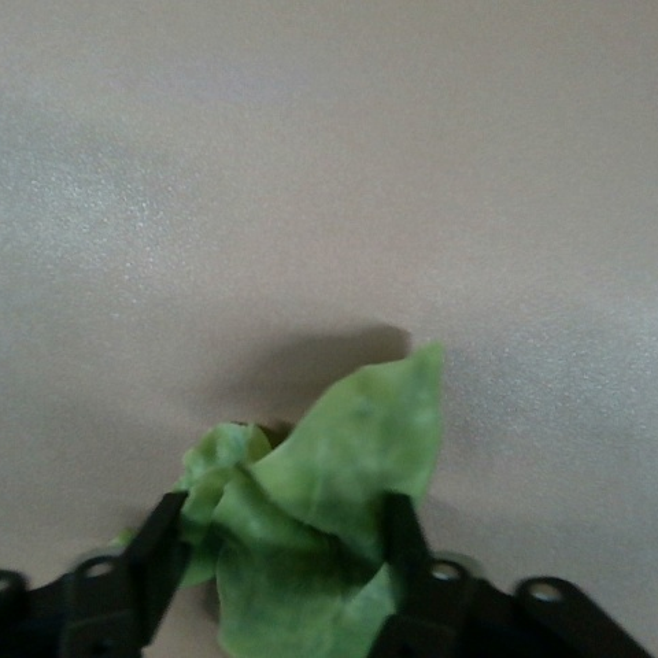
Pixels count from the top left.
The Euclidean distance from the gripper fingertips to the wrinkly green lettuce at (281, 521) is 3 cm.
